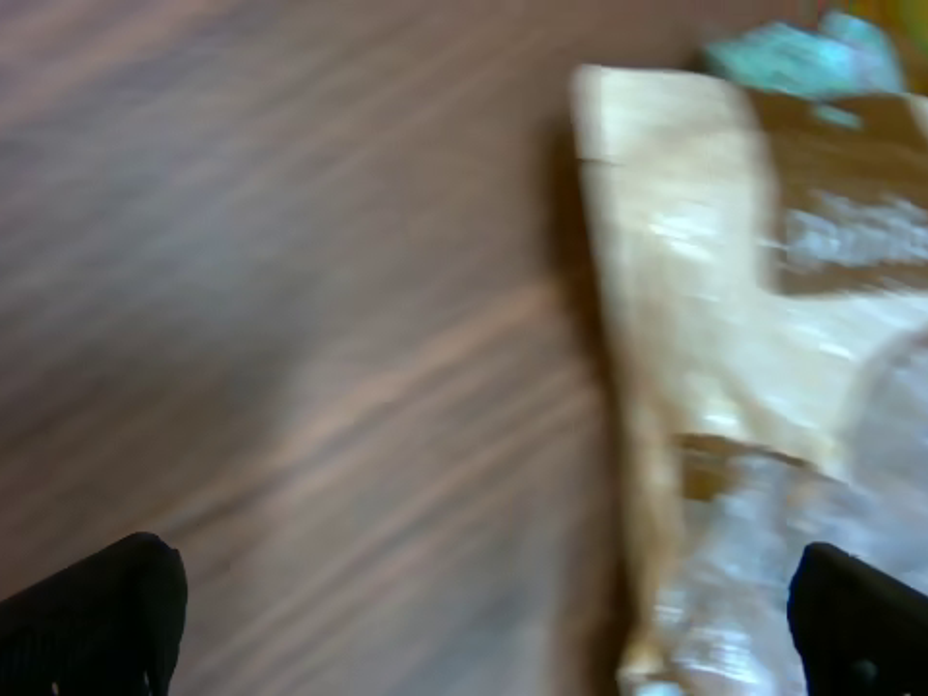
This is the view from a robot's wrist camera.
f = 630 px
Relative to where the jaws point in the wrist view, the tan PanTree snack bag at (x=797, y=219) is 3.1cm up.
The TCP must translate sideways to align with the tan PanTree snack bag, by 8.4cm to the right.
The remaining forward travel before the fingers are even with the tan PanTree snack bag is 9.2cm.
